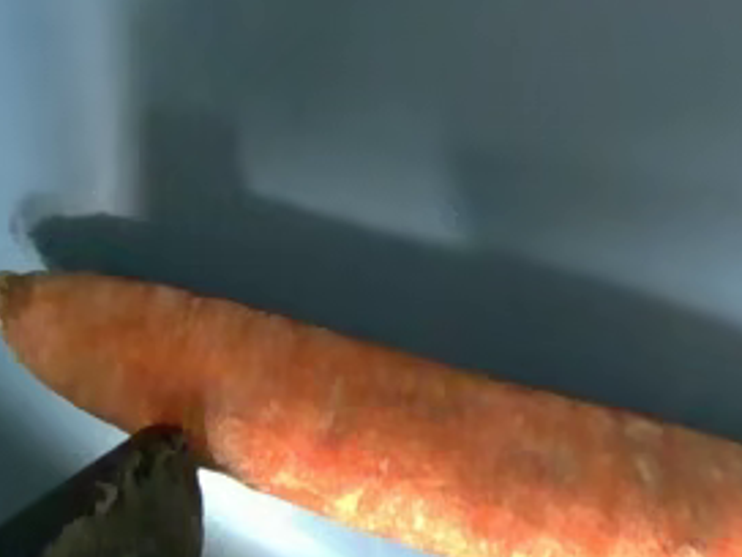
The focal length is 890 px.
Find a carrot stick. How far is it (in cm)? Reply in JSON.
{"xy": [631, 514], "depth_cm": 10.0}
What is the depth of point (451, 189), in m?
0.11
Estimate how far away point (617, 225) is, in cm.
11.8
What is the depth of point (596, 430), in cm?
10.4
